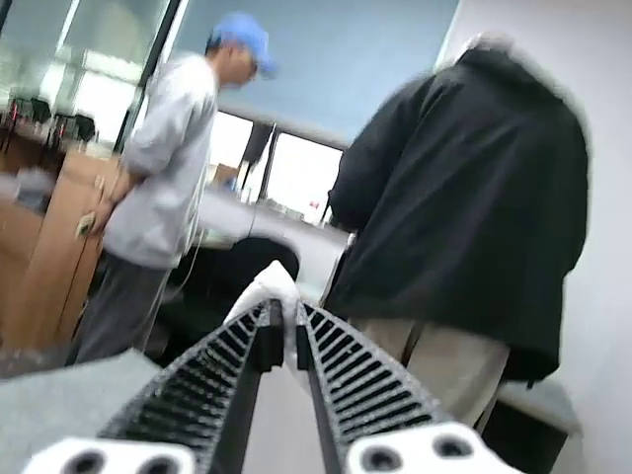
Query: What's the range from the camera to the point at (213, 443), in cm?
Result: approx. 8.0 cm
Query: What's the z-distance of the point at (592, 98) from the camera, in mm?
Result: approx. 1558 mm
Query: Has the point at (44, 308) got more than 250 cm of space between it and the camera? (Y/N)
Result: N
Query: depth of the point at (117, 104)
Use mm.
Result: approx. 2184 mm
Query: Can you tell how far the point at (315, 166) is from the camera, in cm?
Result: approx. 184.7 cm
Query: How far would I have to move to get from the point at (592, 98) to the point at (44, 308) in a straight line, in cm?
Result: approx. 211.8 cm
